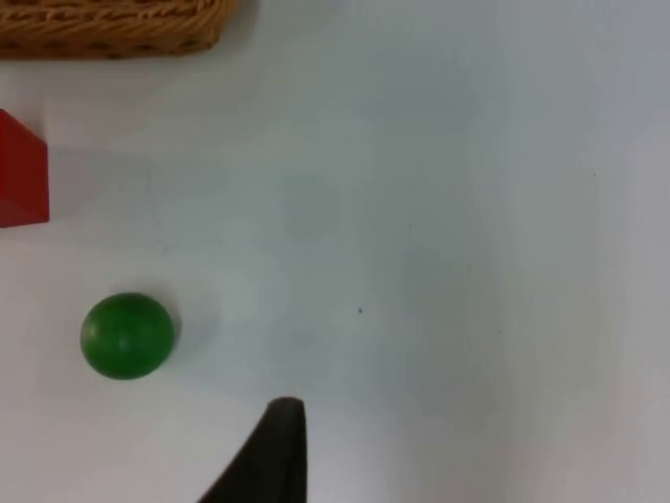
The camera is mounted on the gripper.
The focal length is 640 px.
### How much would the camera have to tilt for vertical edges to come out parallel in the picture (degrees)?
76°

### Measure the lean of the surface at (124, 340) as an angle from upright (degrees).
77°

